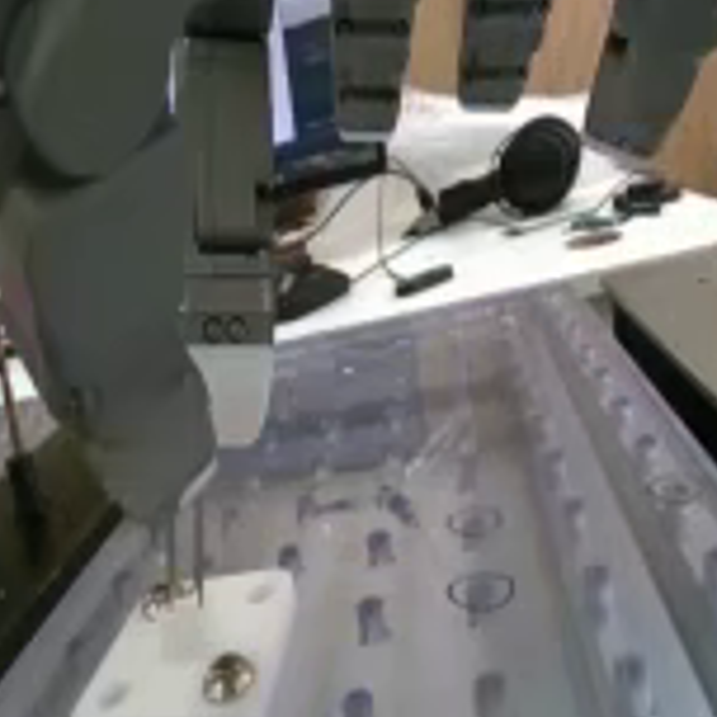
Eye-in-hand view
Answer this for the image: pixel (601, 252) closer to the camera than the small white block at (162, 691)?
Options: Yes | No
No
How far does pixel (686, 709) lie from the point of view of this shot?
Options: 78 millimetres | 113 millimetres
113 millimetres
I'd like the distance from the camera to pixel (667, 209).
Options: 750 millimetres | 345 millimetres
750 millimetres
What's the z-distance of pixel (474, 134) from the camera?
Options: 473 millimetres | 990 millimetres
990 millimetres
